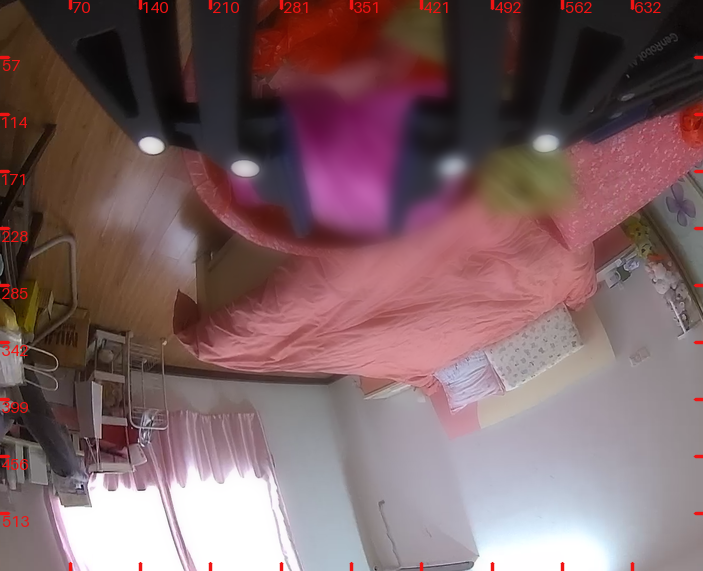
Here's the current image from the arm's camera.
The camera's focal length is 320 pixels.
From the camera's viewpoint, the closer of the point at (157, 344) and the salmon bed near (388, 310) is the salmon bed near (388, 310).
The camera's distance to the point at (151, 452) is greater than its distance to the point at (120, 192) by 0.64 meters.
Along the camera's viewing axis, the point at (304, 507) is 2.20 meters out.
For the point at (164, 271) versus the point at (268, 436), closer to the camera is the point at (164, 271).
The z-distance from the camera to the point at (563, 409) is 1.87 meters.
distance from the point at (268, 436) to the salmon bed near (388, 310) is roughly 1.92 meters
